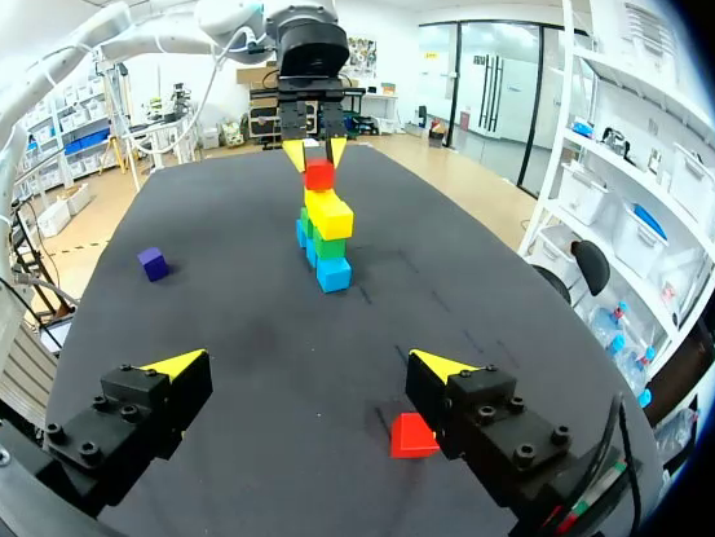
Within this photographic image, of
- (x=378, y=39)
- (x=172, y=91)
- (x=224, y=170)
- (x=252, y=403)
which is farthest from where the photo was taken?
(x=378, y=39)

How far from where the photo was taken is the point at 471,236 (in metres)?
0.443

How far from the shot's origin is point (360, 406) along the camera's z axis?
207mm

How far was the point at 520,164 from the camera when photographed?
3.074m

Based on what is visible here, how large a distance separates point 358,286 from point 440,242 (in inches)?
6.72

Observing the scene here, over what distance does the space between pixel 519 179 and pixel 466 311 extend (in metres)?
3.732

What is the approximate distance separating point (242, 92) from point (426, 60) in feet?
10.871

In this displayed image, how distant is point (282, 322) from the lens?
0.267 metres

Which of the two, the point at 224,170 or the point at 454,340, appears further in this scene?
the point at 224,170

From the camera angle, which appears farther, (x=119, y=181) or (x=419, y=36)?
(x=419, y=36)

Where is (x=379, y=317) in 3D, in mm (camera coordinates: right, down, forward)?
(24, 52, 287)

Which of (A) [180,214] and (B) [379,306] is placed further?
(A) [180,214]

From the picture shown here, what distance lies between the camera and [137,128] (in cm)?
142.3

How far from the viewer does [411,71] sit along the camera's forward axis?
402.4 centimetres

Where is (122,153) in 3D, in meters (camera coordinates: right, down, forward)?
(-3.345, -1.685, 2.589)

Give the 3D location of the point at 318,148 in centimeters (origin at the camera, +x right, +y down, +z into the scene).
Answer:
(-10.9, -36.0, 75.8)

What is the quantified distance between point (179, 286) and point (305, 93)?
0.275 m

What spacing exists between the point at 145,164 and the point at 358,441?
4209 millimetres

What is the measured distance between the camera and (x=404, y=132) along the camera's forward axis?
181.47 inches

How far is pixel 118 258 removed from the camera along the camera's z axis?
0.302 m

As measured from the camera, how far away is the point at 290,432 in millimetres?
181

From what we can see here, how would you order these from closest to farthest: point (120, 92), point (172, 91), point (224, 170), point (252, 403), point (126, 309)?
1. point (252, 403)
2. point (126, 309)
3. point (224, 170)
4. point (172, 91)
5. point (120, 92)

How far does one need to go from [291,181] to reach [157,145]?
2.636 meters
